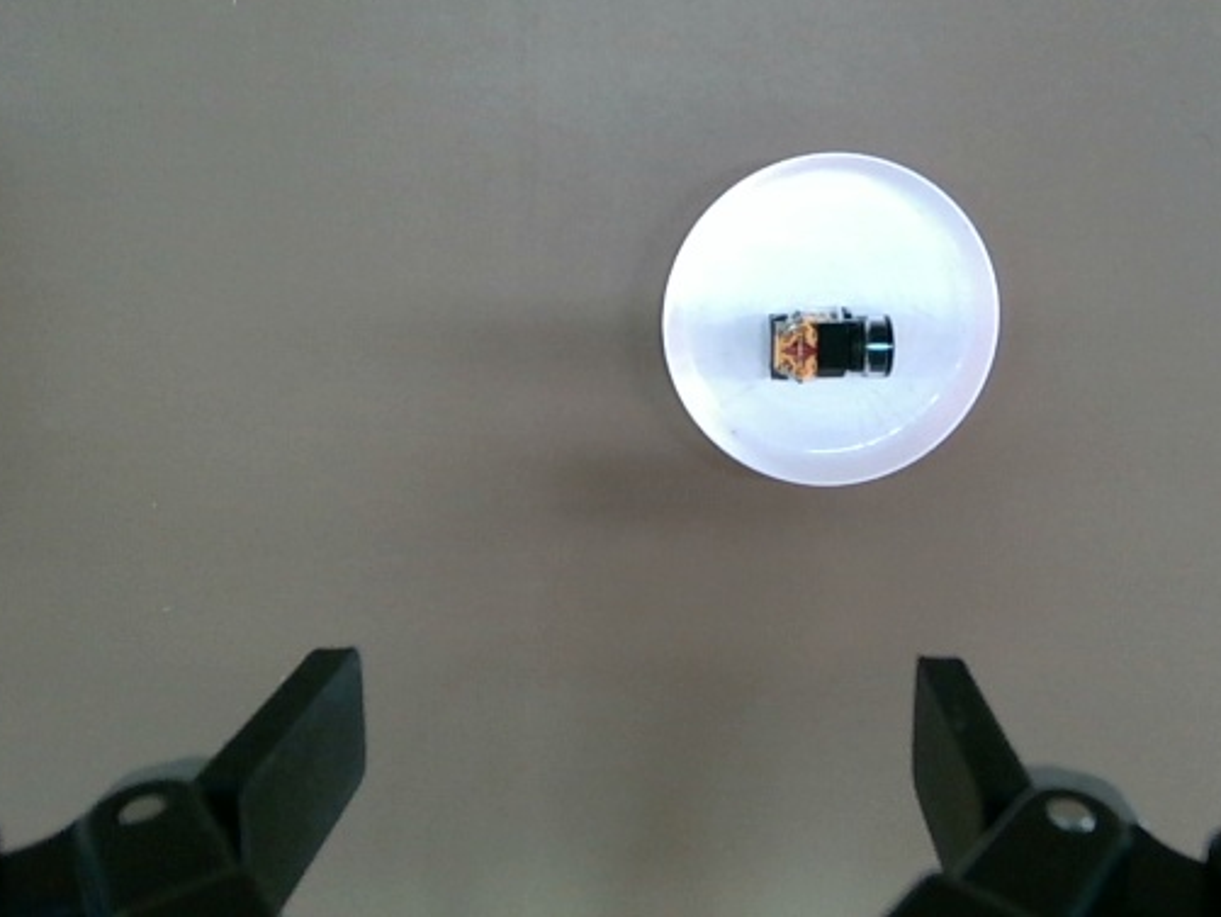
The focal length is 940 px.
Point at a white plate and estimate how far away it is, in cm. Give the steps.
Pixel: (818, 229)
Endpoints: (711, 439), (950, 199)
Apparent size = sqrt((950 - 711)**2 + (439 - 199)**2) = 339 px
Actual size ~ 18.6 cm
Depth = focal length * actual size / apparent size = 940 * 18.6 / 339 = 51.6 cm
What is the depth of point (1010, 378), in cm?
54.5
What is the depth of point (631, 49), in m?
0.51
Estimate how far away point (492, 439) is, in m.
0.54
